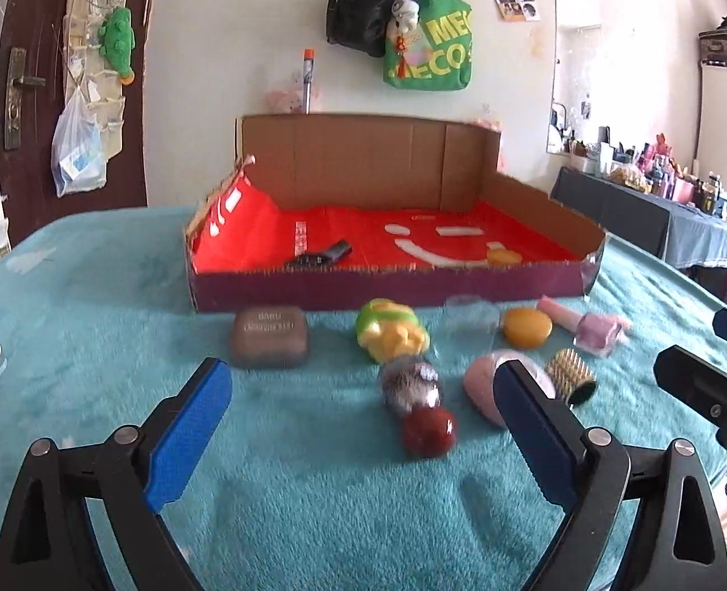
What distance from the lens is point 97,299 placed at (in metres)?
0.236

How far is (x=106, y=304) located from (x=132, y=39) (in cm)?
108.0

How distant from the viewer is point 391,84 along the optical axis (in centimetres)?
103.7

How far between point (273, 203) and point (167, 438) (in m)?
0.419

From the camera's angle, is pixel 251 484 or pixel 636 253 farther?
pixel 636 253

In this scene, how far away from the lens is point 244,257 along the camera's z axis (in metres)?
0.291

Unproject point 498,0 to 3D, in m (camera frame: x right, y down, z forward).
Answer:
(0.568, -1.190, 0.945)

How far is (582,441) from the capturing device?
0.066 m

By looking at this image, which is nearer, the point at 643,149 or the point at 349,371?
the point at 349,371

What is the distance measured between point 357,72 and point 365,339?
4.052 feet

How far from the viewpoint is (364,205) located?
0.477 meters

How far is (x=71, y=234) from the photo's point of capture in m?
0.361

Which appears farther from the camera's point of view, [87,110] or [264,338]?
[87,110]

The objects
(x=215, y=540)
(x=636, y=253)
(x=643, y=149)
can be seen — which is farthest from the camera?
(x=643, y=149)

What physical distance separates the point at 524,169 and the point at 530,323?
1.378 m

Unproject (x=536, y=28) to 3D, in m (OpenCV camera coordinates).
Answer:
(0.756, -1.125, 1.009)

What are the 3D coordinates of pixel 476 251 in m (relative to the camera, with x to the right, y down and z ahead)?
(0.130, -0.050, 0.379)

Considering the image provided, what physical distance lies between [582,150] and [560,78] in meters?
0.348

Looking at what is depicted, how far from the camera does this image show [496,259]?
1.039 ft

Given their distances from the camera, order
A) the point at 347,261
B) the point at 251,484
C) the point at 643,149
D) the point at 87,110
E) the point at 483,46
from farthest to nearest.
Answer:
the point at 643,149, the point at 483,46, the point at 87,110, the point at 347,261, the point at 251,484

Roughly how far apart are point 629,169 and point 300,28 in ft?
4.776

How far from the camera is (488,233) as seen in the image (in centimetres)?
43.2

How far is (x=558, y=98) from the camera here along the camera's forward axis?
1.175 m
